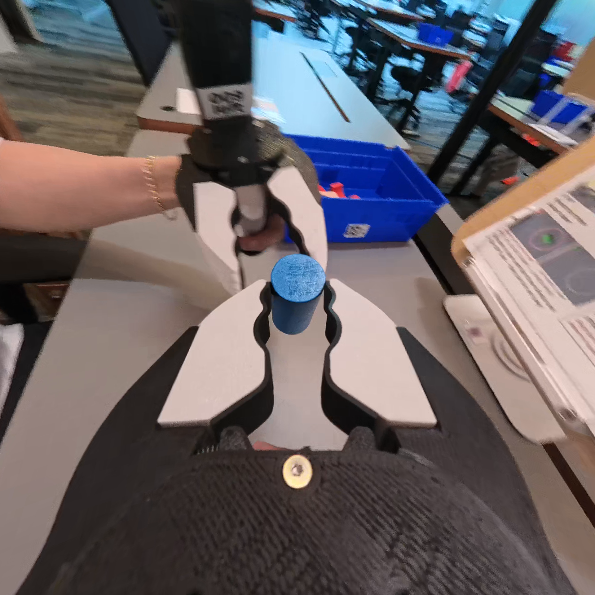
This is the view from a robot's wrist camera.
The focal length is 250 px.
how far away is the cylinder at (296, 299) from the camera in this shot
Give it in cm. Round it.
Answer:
13 cm
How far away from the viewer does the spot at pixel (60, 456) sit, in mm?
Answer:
229 mm
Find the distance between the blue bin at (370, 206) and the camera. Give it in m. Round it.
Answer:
0.41 m
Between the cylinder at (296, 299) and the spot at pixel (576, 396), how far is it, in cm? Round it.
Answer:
29 cm
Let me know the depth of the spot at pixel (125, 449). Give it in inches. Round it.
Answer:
2 in
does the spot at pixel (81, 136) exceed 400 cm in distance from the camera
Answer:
no
